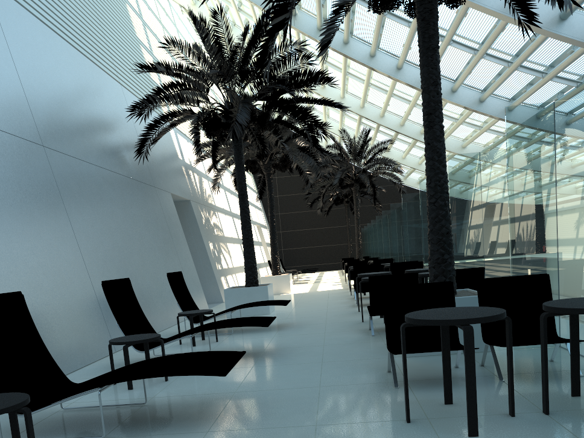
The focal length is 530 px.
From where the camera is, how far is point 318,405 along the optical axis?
165 inches

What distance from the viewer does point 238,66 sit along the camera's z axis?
12198 millimetres

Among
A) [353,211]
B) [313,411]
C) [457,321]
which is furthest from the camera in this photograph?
[353,211]

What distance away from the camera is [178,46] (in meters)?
11.1

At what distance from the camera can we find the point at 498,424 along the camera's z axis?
3396mm

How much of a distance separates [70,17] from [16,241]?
678cm

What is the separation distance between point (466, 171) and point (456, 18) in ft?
21.3

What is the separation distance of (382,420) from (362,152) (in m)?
23.2

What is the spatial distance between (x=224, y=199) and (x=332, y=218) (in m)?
15.3

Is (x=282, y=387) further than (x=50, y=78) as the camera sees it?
No

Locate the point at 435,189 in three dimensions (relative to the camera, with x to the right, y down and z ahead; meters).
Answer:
(1.71, -0.34, 6.40)

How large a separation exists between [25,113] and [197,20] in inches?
176

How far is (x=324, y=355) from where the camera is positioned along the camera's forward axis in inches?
250

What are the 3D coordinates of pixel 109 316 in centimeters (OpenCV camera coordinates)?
(-291, 153, 825)

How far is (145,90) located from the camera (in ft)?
51.3

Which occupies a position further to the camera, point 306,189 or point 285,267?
point 285,267

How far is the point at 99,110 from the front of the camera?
11306mm

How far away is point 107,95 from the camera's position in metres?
12.2

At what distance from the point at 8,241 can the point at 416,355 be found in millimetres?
5035

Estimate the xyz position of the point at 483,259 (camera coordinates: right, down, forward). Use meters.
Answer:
(3.13, 0.66, 8.59)

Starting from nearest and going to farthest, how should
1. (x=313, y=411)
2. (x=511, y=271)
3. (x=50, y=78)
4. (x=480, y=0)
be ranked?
(x=313, y=411) < (x=511, y=271) < (x=50, y=78) < (x=480, y=0)

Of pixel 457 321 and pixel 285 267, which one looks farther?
pixel 285 267

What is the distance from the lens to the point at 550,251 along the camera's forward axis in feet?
19.0
